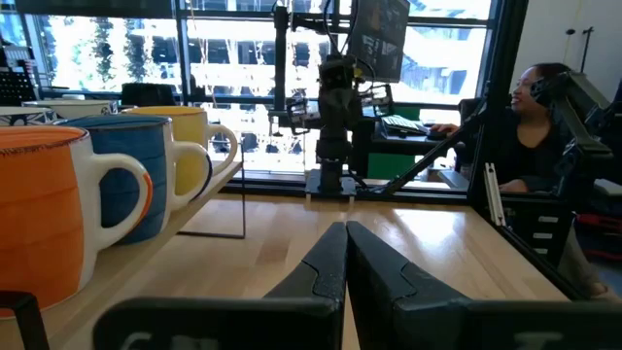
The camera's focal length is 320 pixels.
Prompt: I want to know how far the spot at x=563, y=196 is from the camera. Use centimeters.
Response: 76.3

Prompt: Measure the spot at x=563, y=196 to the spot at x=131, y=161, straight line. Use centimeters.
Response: 92.0

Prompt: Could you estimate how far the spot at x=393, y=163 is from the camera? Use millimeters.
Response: 1394

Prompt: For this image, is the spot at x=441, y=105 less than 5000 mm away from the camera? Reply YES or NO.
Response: YES.

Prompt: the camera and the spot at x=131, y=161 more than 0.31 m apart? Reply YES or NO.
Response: NO.

